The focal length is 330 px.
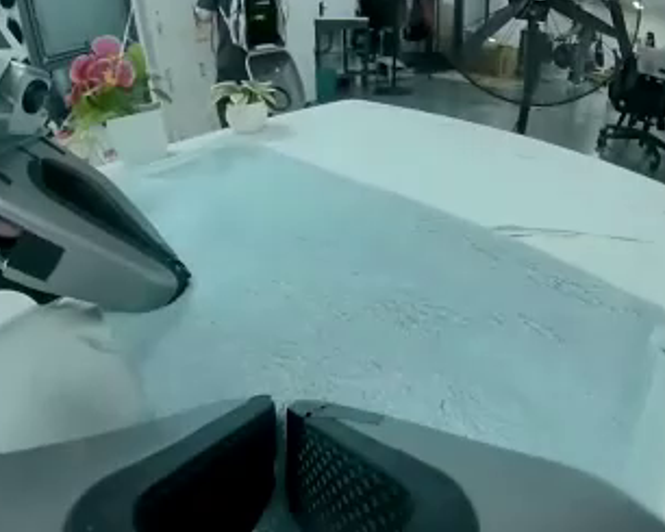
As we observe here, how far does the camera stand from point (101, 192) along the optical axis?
14.4cm

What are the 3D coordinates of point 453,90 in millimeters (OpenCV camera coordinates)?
(1407, -1947, 3368)

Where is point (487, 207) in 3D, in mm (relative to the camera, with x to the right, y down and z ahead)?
(130, -47, 264)

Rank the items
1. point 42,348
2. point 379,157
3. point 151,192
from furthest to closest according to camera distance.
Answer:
point 379,157, point 151,192, point 42,348

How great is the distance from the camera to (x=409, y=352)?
5.84 inches

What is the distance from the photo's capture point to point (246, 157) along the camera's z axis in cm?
35.6

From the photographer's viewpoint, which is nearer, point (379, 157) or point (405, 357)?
point (405, 357)

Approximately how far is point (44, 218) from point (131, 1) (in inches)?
127.95

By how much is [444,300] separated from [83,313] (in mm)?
206

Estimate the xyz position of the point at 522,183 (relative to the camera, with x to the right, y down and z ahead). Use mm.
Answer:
(190, -78, 304)

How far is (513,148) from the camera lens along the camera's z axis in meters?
0.388

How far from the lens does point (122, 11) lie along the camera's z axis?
2.012 metres

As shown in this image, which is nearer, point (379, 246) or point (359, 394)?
point (359, 394)

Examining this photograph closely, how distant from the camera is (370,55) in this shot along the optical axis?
11.126ft

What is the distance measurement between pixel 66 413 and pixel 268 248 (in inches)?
5.81

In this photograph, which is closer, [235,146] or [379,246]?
[379,246]

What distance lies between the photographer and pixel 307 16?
7.898 feet

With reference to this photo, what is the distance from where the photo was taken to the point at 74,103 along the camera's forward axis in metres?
0.272

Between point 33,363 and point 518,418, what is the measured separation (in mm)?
233

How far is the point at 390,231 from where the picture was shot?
9.12 inches

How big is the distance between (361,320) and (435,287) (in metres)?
0.050

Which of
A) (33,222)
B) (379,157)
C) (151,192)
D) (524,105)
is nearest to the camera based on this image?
(33,222)

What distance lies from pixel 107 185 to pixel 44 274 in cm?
7.4
